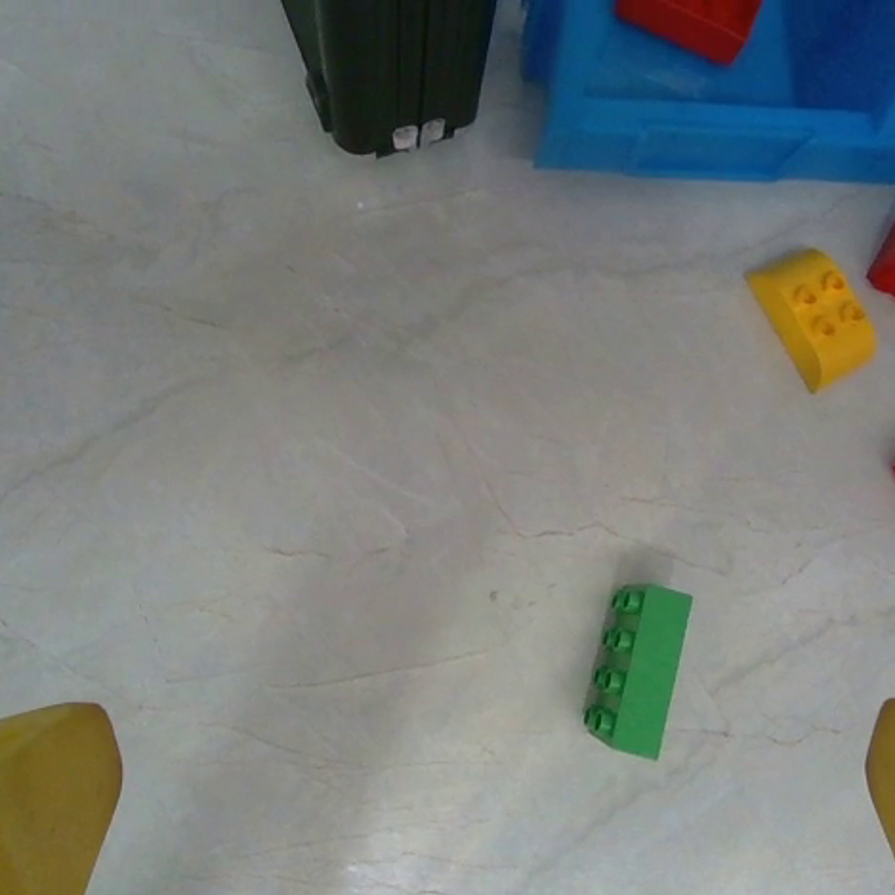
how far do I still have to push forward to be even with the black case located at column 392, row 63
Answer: 9.3 inches.
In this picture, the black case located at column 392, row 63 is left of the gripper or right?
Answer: Left, judging by the image.
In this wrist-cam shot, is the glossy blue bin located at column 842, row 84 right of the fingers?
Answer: Yes.
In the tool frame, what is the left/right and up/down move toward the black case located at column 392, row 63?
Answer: Move the gripper 1.3 inches left and 3.2 inches up.
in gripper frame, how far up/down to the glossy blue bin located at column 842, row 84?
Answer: The gripper should go 3.0 inches up.
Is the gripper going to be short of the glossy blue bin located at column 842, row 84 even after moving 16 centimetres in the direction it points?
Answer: Yes.
